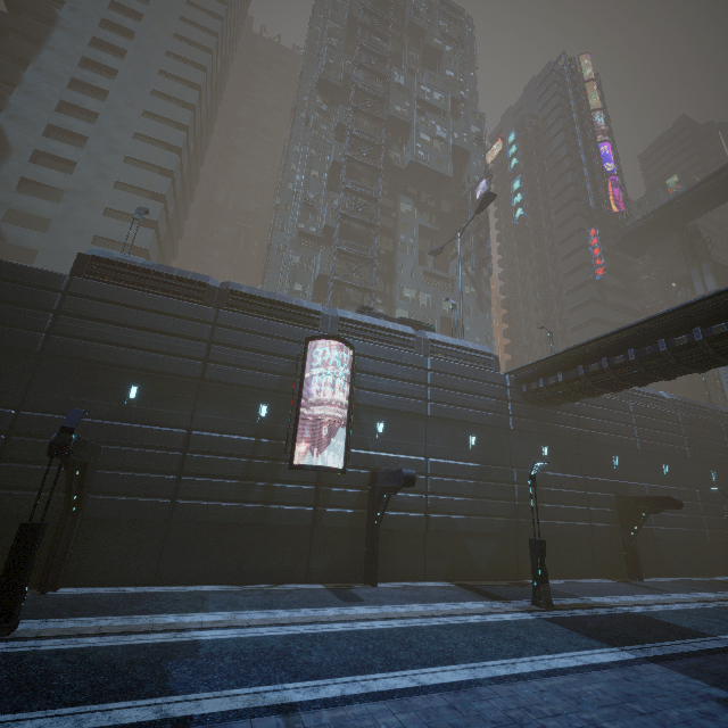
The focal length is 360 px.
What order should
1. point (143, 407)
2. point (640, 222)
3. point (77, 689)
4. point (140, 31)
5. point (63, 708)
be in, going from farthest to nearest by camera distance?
point (640, 222) > point (140, 31) > point (143, 407) > point (77, 689) > point (63, 708)

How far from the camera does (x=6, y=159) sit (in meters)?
29.2

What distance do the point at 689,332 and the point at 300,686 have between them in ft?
62.8

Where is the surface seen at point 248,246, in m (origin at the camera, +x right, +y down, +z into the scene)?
(-22.06, -22.50, 69.56)

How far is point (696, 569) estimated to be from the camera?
25688mm

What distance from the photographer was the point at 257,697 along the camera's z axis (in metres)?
6.89

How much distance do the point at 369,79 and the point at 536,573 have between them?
59.4 meters

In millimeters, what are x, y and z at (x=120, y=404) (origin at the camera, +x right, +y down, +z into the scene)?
(-10243, 1695, 15281)

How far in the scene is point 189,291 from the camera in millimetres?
17922

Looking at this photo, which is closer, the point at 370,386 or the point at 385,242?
the point at 370,386

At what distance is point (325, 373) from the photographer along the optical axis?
19.0 meters

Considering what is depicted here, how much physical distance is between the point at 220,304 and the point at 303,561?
1280 centimetres

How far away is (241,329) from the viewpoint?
18.1 meters

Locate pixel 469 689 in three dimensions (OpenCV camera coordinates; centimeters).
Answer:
(224, 692, 773)

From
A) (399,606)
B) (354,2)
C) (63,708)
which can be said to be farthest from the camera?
(354,2)

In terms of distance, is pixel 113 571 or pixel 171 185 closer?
pixel 113 571

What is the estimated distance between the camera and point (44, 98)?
105 feet

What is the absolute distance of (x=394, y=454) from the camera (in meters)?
19.6

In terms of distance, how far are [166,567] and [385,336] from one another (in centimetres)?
1518

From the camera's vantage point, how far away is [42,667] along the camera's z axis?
7.47 m

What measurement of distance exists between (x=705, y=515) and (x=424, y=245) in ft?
123

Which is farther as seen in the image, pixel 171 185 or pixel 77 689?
pixel 171 185

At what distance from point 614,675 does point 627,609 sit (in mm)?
8560
